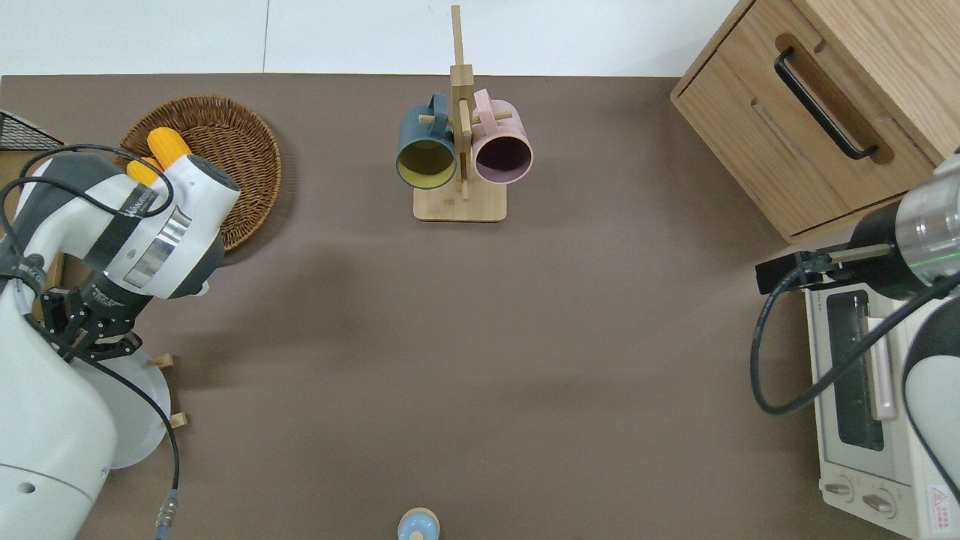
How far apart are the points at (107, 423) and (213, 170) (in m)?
0.303
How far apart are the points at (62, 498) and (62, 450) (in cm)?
3.4
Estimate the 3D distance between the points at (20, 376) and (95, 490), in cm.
10.4
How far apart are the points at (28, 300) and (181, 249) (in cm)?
13.2
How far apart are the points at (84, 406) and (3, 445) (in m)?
0.053
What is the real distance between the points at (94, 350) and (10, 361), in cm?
33.4
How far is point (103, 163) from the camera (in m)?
0.515
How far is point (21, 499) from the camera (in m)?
0.357
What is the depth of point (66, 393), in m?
0.408
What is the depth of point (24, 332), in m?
0.415
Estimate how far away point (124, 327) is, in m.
0.677
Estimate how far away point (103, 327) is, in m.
0.665
